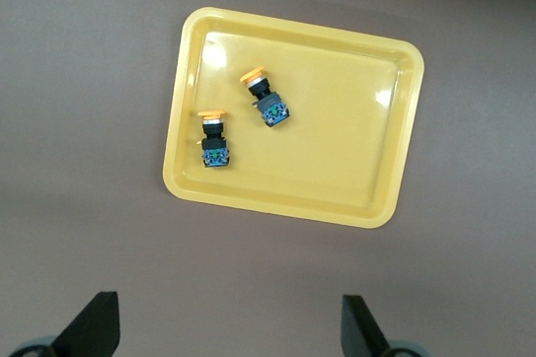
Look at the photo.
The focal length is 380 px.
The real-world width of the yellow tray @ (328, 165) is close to 0.334 metres.
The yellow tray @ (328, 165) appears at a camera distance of 0.563 metres.
